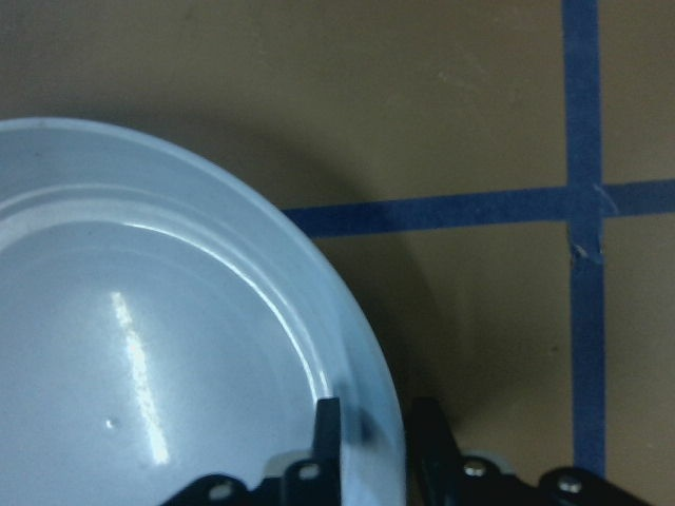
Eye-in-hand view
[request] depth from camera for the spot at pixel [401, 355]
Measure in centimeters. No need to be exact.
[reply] 16 centimeters.
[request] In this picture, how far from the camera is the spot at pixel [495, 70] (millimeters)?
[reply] 142 millimeters.
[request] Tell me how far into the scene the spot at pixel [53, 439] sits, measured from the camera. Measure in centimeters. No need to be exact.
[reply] 17 centimeters.
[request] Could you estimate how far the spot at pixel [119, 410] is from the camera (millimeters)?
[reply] 165 millimeters.
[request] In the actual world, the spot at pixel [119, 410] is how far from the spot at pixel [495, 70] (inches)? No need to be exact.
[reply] 6 inches.
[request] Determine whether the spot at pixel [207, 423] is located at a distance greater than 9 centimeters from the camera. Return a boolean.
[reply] True
